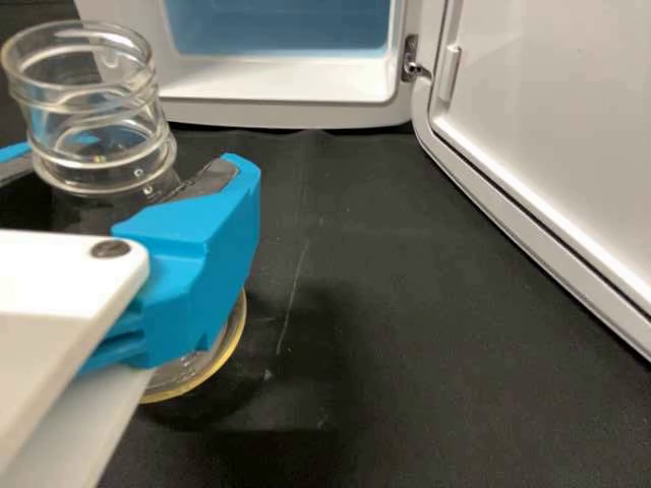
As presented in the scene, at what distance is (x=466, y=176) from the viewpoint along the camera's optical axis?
0.298 m

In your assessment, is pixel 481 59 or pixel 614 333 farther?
pixel 481 59

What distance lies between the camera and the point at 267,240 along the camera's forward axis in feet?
0.938

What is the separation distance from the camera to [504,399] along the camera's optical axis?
0.205 meters

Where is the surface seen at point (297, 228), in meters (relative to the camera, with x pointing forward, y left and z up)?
(0.294, 0.016, 0.011)

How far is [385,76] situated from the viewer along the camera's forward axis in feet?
1.257

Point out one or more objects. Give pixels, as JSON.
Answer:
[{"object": "clear glass flask", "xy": [90, 102]}]

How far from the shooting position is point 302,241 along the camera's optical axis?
0.285 meters

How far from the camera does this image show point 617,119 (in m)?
0.193

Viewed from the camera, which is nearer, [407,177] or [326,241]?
[326,241]

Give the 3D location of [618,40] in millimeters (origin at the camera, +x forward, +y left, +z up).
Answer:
(184, -122, 84)

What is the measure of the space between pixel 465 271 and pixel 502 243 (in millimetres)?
36

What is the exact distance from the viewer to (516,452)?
0.188 m

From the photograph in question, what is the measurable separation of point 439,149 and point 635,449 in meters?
0.211

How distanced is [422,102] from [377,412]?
0.226 meters

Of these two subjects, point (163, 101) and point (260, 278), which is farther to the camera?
point (163, 101)

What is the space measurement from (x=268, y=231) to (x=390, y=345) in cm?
11.3

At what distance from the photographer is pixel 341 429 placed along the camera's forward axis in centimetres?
19.8
